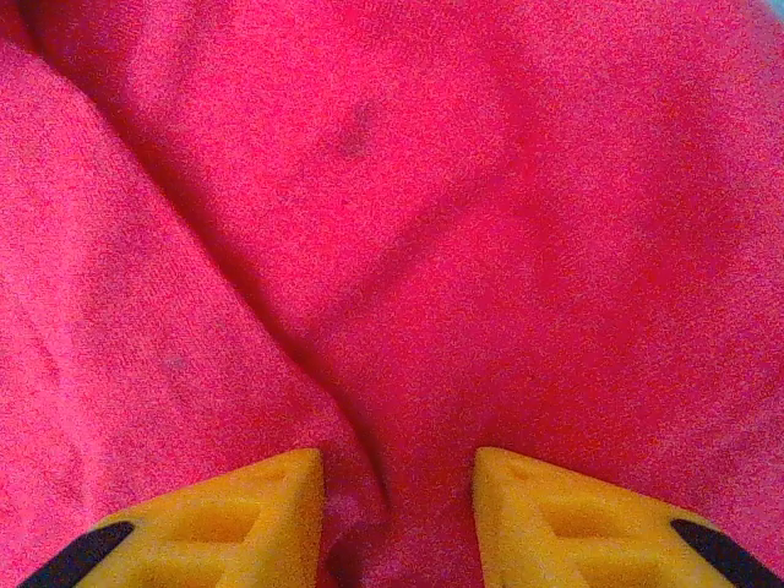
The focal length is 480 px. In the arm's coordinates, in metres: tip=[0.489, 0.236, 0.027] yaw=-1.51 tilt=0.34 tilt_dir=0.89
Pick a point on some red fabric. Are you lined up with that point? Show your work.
Red fabric: at (401, 235)
Where the gripper would land: (398, 470)
Offset right in the picture ≈ 0.001 m
Offset up in the picture ≈ 0.046 m
Picture right, in the arm's axes = (cos(yaw), sin(yaw)) = (cos(-1.51), sin(-1.51)) = (0.061, -0.998)
Picture up, in the arm's axes = (-sin(yaw), cos(yaw)) = (0.998, 0.061)
Move = offset right * picture right + offset up * picture up = 0.001 * (0.061, -0.998) + 0.046 * (0.998, 0.061) = (0.046, 0.002) m
New position = tip + move = (0.489, 0.236) + (0.046, 0.002) = (0.535, 0.238) m
Distance to move = sqrt(0.046^2 + 0.002^2) = 0.046 m
Lined up (within 0.02 m)? 0.046 >= 0.02, so no
